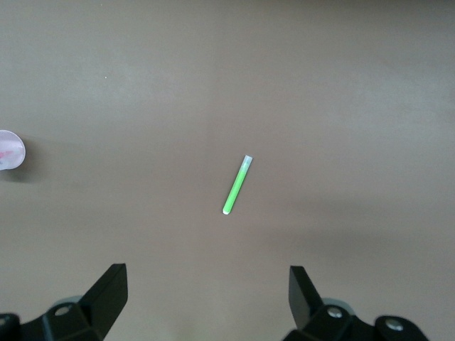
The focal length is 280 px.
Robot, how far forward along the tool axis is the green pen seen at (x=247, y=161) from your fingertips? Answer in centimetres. 41.2 centimetres
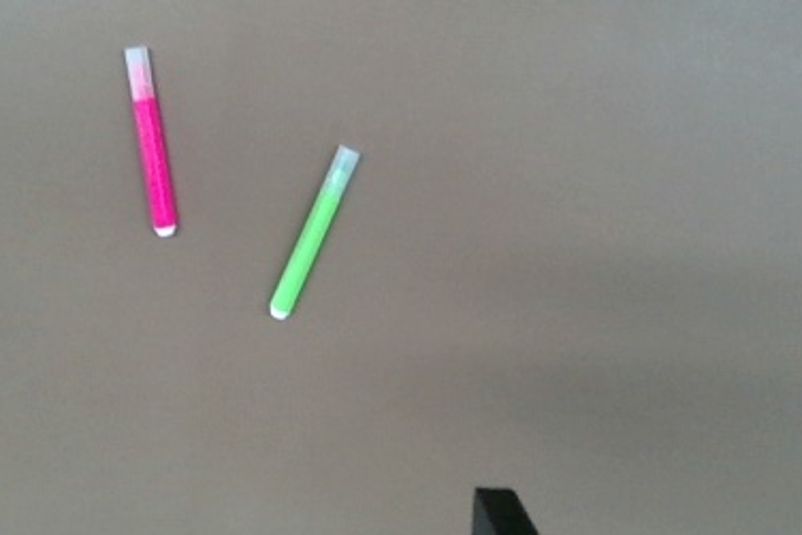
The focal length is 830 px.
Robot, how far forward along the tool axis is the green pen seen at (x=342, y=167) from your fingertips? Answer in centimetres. 42.2 centimetres
